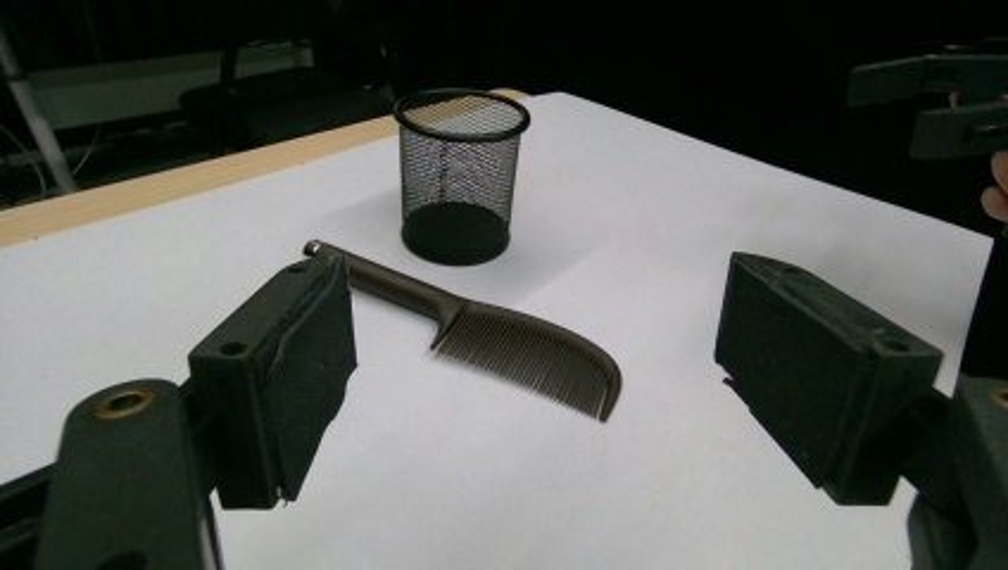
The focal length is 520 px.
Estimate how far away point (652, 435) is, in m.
0.27
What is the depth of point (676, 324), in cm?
34.2
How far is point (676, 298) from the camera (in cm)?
36.6
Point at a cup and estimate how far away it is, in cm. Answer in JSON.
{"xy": [452, 203], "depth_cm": 34.2}
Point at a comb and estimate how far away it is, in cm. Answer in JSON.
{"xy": [495, 338], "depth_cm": 30.4}
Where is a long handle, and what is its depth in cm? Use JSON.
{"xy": [376, 279], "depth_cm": 32.6}
